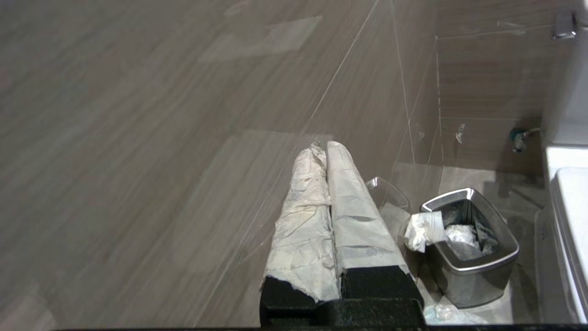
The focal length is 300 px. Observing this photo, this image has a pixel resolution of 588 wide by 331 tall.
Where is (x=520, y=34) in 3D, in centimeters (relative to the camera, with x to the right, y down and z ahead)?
(58.7, -34.6, 75.5)

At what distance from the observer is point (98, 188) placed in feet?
0.482

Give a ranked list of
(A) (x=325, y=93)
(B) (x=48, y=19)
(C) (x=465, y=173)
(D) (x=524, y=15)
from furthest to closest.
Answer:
1. (C) (x=465, y=173)
2. (D) (x=524, y=15)
3. (A) (x=325, y=93)
4. (B) (x=48, y=19)

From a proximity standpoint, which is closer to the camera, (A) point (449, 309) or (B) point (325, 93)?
(B) point (325, 93)

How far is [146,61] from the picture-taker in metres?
0.162

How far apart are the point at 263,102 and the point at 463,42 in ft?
2.720

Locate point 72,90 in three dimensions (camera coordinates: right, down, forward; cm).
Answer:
(-10.0, -3.6, 13.5)

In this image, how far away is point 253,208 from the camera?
0.248m

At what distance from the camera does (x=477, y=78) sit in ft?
2.970

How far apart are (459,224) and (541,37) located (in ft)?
1.788

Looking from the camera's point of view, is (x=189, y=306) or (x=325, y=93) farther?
(x=325, y=93)

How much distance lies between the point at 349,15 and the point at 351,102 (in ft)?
0.347

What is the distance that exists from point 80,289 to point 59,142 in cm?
7.2

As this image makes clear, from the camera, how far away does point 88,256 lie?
0.146 meters

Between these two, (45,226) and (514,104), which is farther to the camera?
(514,104)

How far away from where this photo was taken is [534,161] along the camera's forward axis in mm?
1031

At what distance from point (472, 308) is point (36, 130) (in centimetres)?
109.6

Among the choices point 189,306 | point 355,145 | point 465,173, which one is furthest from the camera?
point 465,173

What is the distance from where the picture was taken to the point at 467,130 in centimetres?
107.8

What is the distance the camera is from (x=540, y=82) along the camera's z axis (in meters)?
0.822

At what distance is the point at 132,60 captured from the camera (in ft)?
0.511

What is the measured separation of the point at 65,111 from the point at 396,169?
1.989 ft

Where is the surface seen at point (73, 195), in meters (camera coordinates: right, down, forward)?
(-0.101, 0.012, 0.138)
